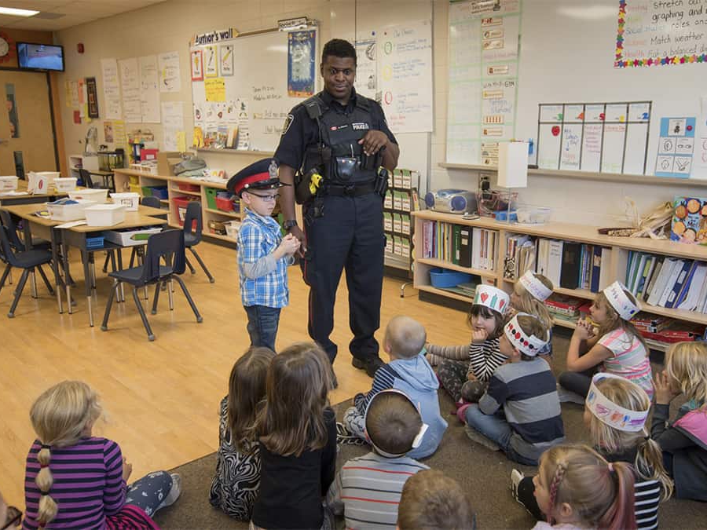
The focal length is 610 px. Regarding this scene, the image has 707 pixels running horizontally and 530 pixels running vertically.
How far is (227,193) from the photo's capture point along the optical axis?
6942 mm

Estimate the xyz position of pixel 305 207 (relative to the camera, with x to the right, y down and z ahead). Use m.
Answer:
(-0.25, -0.30, 3.22)

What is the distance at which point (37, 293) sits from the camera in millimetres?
5243

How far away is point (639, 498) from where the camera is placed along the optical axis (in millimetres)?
1814

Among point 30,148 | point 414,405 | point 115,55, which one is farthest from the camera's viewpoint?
point 30,148

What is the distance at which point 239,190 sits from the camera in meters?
2.79

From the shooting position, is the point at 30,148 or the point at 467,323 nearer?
the point at 467,323

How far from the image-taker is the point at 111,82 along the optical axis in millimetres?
9659

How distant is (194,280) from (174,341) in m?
1.65

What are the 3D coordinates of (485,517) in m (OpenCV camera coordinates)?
(0.48, 0.90, 2.15)

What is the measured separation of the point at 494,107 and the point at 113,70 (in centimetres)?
712

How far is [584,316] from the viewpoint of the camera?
3.88 metres

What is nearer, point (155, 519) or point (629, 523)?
point (629, 523)

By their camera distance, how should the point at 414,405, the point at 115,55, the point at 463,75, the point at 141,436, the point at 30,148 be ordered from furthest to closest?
the point at 30,148
the point at 115,55
the point at 463,75
the point at 141,436
the point at 414,405

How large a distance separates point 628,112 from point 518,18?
3.57 ft

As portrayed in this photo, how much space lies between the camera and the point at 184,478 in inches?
97.5

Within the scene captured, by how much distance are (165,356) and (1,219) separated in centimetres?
205

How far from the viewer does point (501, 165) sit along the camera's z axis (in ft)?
13.3

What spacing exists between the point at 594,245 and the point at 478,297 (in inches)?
49.8

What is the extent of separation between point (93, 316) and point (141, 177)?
420 centimetres

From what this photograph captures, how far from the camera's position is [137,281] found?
4112mm

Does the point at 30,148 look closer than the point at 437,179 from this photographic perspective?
No

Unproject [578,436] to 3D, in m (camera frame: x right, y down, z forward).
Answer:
(1.03, 0.79, 2.71)
